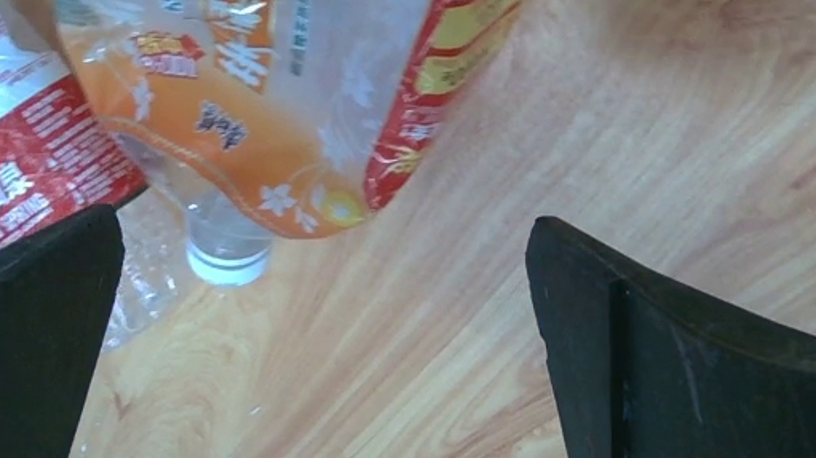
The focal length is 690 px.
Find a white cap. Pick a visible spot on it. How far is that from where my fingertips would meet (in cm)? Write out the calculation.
Where the fingertips would meet: at (321, 219), depth ≈ 14.9 cm
White cap: at (227, 272), depth ≈ 23.2 cm
Ahead = object depth - fingertip depth = 23.2 - 14.9 = 8.3 cm
Right of the fingertips ≈ -3.5 cm
Down from the fingertips ≈ 2.8 cm
Distance = sqrt(ahead^2 + right^2 + down^2) = sqrt(8.3^2 + (-3.5)^2 + 2.8^2) = 9.4 cm
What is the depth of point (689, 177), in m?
0.187
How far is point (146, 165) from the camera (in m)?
0.213
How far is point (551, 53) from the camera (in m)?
0.187
